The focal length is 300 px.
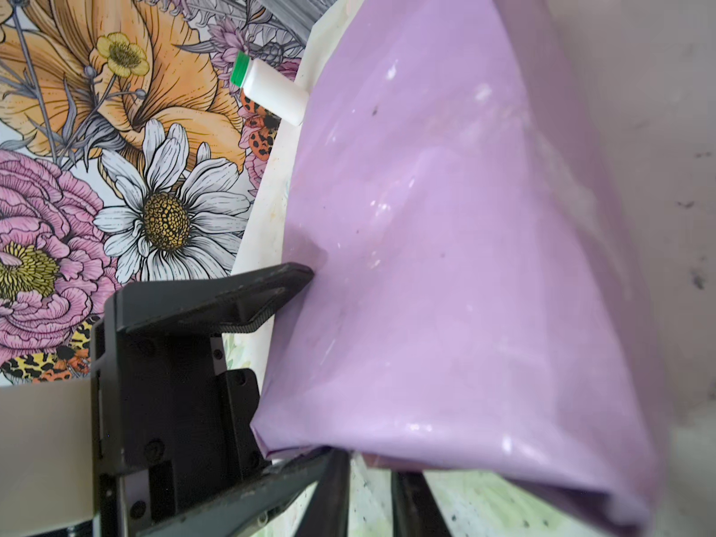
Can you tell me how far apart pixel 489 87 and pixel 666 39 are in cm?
10.7

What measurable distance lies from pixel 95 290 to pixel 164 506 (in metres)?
0.608

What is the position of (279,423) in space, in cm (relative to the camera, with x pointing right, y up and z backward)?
(-2.9, -5.4, -11.1)

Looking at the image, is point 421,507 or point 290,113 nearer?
point 421,507

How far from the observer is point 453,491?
13.1cm

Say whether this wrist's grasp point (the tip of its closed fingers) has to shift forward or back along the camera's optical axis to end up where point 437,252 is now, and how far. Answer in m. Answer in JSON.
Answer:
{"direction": "back", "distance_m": 0.028}

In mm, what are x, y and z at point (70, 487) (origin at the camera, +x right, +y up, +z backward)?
(-105, -75, -110)

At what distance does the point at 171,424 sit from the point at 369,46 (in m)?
0.180

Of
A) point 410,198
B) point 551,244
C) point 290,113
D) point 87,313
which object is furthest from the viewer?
point 87,313

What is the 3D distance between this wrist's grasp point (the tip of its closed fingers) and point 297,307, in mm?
63

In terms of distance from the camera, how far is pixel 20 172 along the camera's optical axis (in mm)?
500

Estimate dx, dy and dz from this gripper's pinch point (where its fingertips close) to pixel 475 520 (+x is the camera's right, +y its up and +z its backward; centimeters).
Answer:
(4.7, -4.4, -2.9)

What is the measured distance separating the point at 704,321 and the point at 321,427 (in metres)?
0.119

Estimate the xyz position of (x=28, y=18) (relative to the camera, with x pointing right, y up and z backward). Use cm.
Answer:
(-47.3, 33.8, -47.3)

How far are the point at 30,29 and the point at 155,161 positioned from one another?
20.3 cm

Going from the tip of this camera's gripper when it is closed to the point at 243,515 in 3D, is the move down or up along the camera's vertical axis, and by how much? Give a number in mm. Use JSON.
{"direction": "down", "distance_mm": 23}

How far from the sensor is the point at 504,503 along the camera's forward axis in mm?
114

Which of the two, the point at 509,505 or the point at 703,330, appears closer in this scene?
the point at 703,330

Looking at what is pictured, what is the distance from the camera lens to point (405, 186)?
0.080 m

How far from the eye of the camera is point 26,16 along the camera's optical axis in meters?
0.472

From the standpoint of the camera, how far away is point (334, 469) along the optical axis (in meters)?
0.075

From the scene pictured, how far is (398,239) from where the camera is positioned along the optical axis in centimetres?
7.8

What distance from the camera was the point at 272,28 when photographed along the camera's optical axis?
622 mm

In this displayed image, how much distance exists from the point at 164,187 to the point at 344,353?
0.641 m

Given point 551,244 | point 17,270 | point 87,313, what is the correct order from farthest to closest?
point 87,313 → point 17,270 → point 551,244

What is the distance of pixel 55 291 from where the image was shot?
548 millimetres
